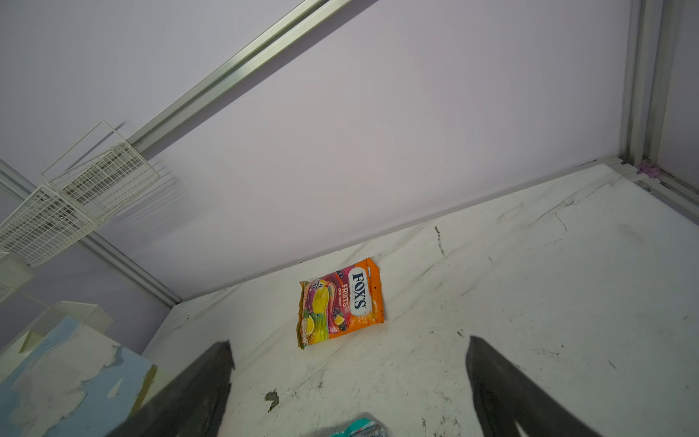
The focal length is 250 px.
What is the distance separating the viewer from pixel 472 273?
1.229 ft

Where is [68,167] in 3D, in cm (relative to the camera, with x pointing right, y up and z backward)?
(-63.3, 9.3, -55.7)

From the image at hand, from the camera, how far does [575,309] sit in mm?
281

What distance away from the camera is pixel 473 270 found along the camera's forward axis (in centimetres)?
37.6

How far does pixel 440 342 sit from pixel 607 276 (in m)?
0.208

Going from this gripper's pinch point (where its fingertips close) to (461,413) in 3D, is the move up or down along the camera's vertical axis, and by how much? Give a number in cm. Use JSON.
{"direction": "down", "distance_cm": 15.6}

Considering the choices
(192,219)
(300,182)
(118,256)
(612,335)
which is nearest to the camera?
(612,335)

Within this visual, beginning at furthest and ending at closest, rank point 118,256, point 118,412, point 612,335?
point 118,256 > point 118,412 > point 612,335

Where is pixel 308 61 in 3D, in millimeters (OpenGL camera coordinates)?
(-59, 221, -385)

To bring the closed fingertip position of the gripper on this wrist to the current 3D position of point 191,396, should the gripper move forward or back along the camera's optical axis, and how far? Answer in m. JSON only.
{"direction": "back", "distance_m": 0.023}

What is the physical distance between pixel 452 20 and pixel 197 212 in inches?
24.56

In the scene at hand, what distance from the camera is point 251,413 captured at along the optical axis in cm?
38.8

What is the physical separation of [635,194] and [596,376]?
25.6 centimetres

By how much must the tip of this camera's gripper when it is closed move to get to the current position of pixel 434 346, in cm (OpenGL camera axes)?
(12.0, -11.9, -23.3)

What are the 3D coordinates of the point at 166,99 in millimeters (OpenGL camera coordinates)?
(-322, 188, -440)

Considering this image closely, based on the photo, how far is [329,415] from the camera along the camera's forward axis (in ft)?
1.081

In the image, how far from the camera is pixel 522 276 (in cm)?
33.6

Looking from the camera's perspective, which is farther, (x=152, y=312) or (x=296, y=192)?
(x=152, y=312)

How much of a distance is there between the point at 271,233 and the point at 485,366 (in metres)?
0.575

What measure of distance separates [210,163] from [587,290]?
63.8cm

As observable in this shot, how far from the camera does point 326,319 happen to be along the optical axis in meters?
0.416

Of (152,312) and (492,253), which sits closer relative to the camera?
(492,253)

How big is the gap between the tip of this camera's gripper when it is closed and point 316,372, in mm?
347

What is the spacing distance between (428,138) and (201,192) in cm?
49.9

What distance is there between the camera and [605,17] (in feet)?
1.057

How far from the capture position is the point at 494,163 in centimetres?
44.8
